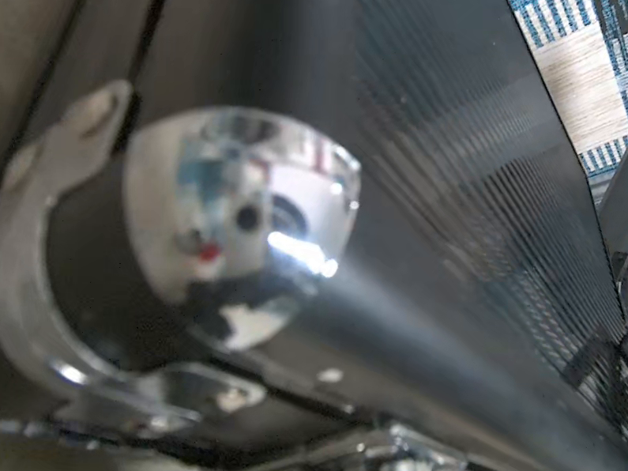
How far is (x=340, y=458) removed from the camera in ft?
0.263

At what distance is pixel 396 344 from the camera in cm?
6.4

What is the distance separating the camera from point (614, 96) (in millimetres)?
602

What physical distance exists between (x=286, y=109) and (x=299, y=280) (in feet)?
0.056

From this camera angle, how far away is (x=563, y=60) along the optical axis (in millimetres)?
558

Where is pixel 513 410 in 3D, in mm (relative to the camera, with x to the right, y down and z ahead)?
(34, 28, 86)

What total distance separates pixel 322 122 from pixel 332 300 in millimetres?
18

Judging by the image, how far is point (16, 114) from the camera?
0.112 metres

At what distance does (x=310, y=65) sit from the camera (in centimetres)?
6.3

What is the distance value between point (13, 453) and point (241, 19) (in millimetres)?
73

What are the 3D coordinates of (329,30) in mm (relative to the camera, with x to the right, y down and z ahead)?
(2, -25, 69)

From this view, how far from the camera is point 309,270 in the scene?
5.5cm

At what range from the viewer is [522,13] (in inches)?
19.84
